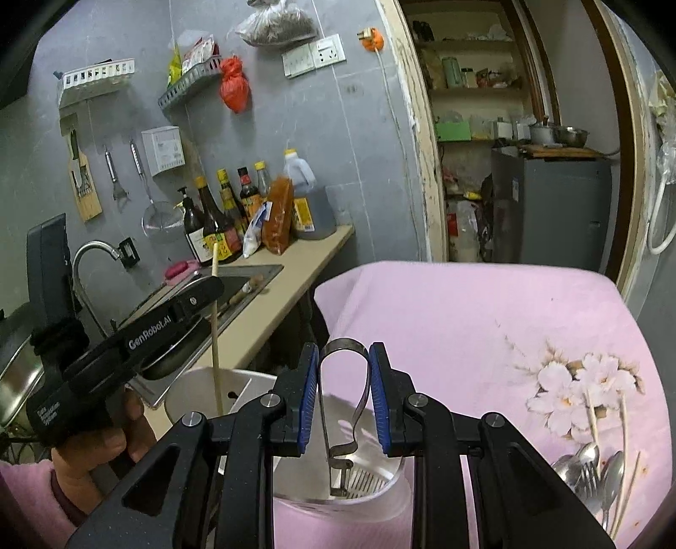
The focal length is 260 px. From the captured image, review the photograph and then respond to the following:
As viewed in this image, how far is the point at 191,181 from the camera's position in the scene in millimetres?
757

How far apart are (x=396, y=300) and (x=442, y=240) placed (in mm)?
413

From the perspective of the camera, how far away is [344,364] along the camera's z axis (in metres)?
0.319

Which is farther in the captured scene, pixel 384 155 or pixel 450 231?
pixel 450 231

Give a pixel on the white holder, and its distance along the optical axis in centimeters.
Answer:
(203,387), 18.5 centimeters

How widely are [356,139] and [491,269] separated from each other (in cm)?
45.7

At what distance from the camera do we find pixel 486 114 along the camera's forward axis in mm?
1322

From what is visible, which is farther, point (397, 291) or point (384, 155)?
point (384, 155)

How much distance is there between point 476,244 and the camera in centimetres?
146.9

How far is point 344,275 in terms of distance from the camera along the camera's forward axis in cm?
47.6

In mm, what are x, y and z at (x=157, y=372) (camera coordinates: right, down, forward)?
(-334, 160, 371)

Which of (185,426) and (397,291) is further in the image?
(397,291)

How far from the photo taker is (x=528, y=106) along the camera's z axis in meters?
1.093

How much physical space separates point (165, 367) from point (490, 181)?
1.676 m

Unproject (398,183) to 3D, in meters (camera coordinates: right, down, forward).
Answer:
(0.150, -0.261, 0.622)

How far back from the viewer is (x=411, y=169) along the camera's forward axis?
23.19 inches

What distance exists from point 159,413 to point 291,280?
35.9 centimetres

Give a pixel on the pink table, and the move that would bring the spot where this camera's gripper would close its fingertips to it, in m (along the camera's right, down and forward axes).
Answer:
[485, 312], offset (0.203, 0.002, 0.192)

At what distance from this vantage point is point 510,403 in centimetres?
21.0
